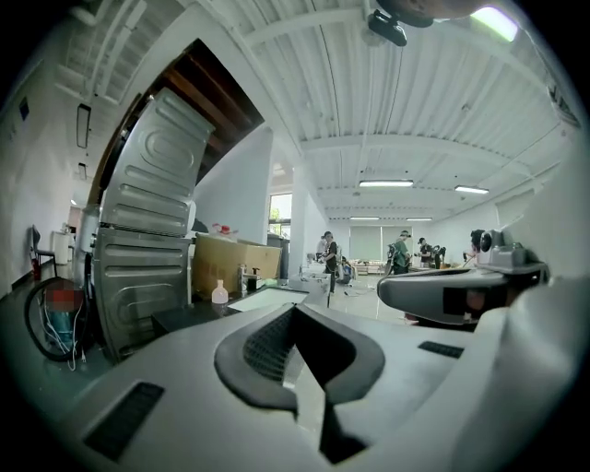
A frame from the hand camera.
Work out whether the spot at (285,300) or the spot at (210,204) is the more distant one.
The spot at (210,204)
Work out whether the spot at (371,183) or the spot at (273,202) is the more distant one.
The spot at (273,202)
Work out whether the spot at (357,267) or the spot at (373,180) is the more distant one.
The spot at (357,267)
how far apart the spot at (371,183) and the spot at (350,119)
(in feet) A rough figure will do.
5 feet
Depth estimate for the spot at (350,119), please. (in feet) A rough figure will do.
5 feet
